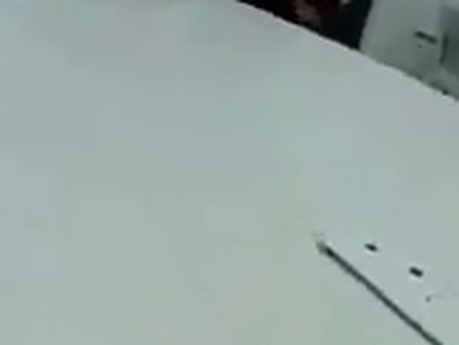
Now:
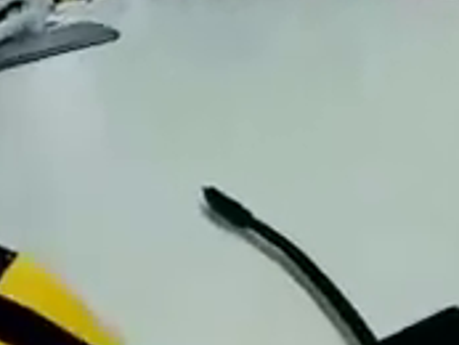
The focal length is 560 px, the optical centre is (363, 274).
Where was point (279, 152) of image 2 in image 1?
[66, 212]
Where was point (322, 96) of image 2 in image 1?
[135, 147]
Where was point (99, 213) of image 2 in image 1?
out of view
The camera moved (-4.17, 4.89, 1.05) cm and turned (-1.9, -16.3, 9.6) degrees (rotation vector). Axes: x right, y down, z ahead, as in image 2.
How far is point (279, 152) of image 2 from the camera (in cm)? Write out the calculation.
Match in image 1: (66, 212)
Lens distortion: too large to triangulate
Depth by eye ≈ 33.4 cm
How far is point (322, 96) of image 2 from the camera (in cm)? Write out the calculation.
Match in image 1: (135, 147)
Lens distortion: too large to triangulate
Depth by eye ≈ 43.2 cm
